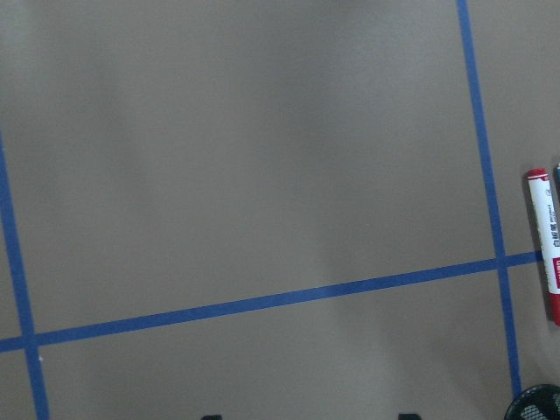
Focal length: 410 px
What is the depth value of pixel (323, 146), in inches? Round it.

13 inches

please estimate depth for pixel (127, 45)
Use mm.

317 millimetres

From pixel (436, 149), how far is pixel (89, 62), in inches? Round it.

12 inches

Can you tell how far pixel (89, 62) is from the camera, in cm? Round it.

31 centimetres

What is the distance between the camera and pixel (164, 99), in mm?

322 millimetres

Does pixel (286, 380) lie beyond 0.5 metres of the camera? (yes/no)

no

